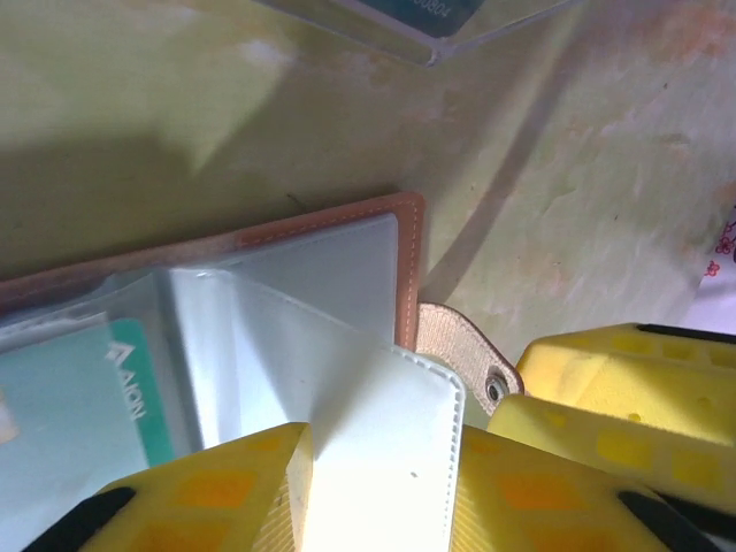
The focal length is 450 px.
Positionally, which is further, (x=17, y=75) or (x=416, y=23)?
(x=416, y=23)

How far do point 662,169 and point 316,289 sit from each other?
10.73 inches

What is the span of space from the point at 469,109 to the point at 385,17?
0.158 ft

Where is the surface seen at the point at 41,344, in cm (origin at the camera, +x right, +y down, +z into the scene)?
(-5.6, 1.2, 7.6)

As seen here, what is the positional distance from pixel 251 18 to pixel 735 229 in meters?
0.637

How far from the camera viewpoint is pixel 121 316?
0.277ft

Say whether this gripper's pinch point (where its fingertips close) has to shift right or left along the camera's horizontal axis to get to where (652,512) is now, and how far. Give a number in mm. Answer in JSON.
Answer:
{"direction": "right", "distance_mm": 36}

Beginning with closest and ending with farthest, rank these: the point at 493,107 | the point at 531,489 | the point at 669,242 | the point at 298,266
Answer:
the point at 531,489 < the point at 298,266 < the point at 493,107 < the point at 669,242

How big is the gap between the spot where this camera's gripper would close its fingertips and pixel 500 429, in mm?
37

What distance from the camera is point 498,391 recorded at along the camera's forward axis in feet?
0.457

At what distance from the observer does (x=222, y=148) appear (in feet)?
0.305

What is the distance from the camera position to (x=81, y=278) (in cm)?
8.1

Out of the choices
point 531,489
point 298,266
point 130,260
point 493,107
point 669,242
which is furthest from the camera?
point 669,242

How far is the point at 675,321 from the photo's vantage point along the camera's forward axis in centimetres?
51.0

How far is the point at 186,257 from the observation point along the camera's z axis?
9.2 cm

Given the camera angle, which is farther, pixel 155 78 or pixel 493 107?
pixel 493 107

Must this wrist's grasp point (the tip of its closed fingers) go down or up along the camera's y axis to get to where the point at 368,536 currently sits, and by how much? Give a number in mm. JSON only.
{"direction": "down", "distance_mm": 25}

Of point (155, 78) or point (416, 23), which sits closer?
point (155, 78)

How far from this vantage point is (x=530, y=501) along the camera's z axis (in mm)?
61

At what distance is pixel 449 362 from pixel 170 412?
91mm

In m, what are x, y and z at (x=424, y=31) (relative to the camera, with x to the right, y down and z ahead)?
(0.013, -0.057, 0.105)

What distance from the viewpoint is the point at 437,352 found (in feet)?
0.513

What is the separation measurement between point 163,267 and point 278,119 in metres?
0.040

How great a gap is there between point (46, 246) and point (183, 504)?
51 mm

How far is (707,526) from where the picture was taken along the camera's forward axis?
7.4 centimetres

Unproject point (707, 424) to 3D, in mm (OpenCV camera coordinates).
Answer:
(89, 39, 116)

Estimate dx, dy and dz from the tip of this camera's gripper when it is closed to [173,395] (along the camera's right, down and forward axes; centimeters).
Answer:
(-4.4, -0.4, 0.3)
